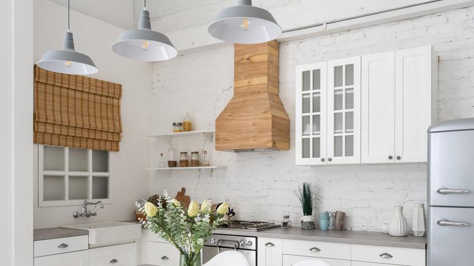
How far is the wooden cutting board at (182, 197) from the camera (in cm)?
539.5
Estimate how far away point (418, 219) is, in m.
3.77
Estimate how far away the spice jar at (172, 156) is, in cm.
539.1
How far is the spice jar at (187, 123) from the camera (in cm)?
530.5
